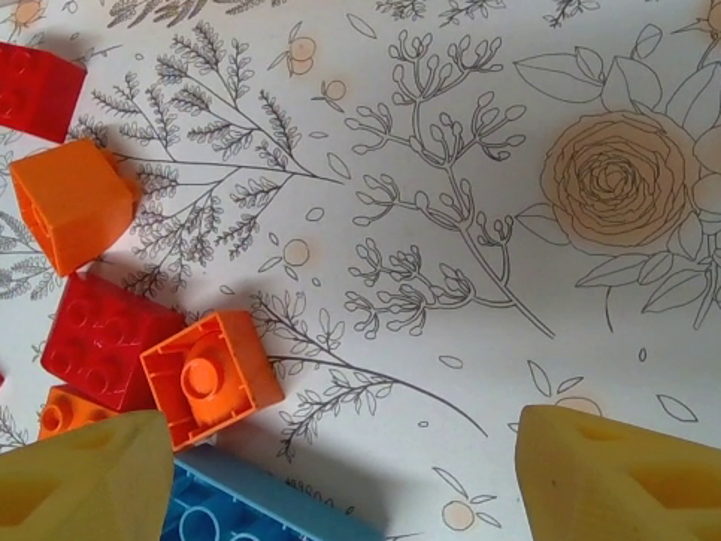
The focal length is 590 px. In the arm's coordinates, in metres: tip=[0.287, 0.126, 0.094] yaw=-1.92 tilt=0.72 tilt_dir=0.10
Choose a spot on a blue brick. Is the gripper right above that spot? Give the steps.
Blue brick: at (260, 537)
Going straight down, the gripper lands at: (443, 388)
Offset right in the picture: about -0.047 m
Offset up in the picture: about -0.037 m
Picture right, in the arm's axes = (cos(yaw), sin(yaw)) = (cos(-1.92), sin(-1.92)) = (-0.342, -0.940)
Picture up, in the arm's axes = (-sin(yaw), cos(yaw)) = (0.940, -0.342)
Move = offset right * picture right + offset up * picture up = -0.047 * (-0.342, -0.940) + (-0.037) * (0.940, -0.342) = (-0.019, 0.057) m
New position = tip + move = (0.287, 0.126) + (-0.019, 0.057) = (0.268, 0.183) m
Length of the move = sqrt((-0.019)^2 + 0.057^2) = 0.060 m
Lined up (within 0.02 m)? 0.060 >= 0.02, so no
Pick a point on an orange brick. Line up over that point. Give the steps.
Orange brick: at (211, 375)
Going straight down, the gripper lands at: (443, 388)
Offset right in the picture: about -0.067 m
Offset up in the picture: about 0.004 m
Picture right, in the arm's axes = (cos(yaw), sin(yaw)) = (cos(-1.92), sin(-1.92)) = (-0.342, -0.940)
Picture up, in the arm's axes = (-sin(yaw), cos(yaw)) = (0.940, -0.342)
Move = offset right * picture right + offset up * picture up = -0.067 * (-0.342, -0.940) + 0.004 * (0.940, -0.342) = (0.027, 0.062) m
New position = tip + move = (0.287, 0.126) + (0.027, 0.062) = (0.314, 0.188) m
Length of the move = sqrt(0.027^2 + 0.062^2) = 0.068 m
Lined up before the move (within 0.02 m)? 0.068 >= 0.02, so no
